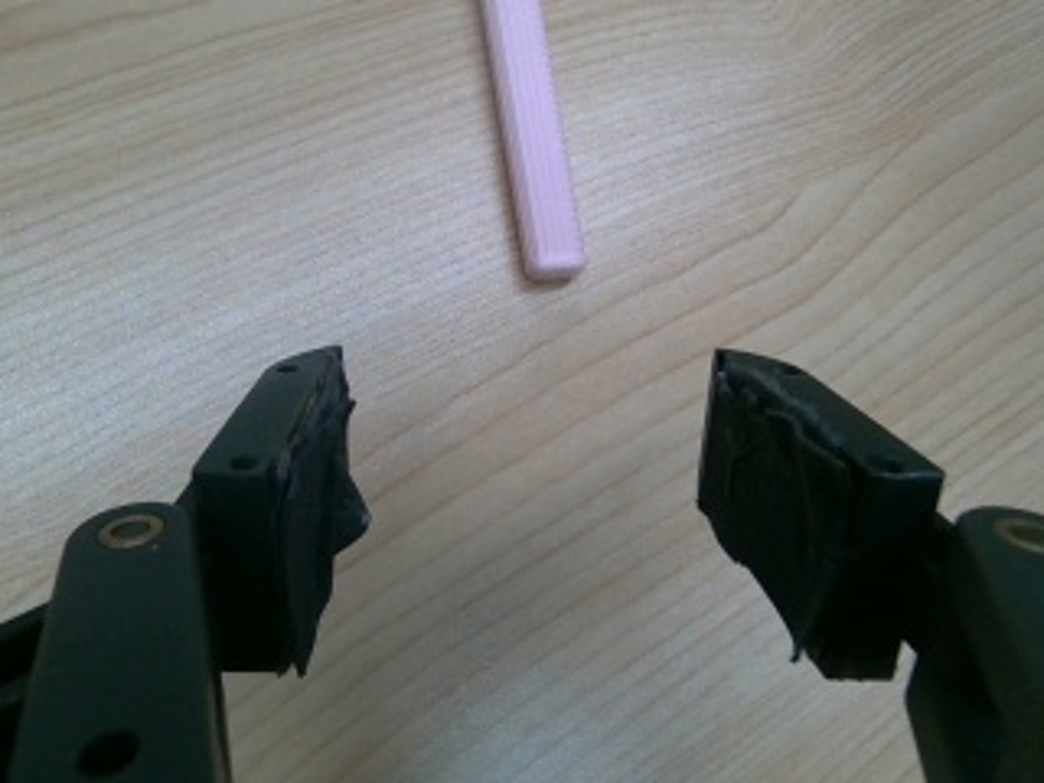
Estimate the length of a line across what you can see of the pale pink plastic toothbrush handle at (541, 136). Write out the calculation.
Real size ≈ 1.1 cm
Endpoints: (507, 143), (561, 133)
Size in pixels = √((561 − 507)² + (143 − 133)²) = 55 px
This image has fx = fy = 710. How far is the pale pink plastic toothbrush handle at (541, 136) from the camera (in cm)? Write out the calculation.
Distance from the camera = focal length × real size ÷ size in pixels = 710 × 1.1 ÷ 55 = 14.2 cm
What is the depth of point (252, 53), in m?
0.138
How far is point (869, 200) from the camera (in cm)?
16.5
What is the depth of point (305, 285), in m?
0.135
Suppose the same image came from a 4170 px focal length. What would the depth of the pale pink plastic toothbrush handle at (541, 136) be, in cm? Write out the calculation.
Distance from the camera = focal length × real size ÷ size in pixels = 4170 × 1.1 ÷ 55 = 83.4 cm
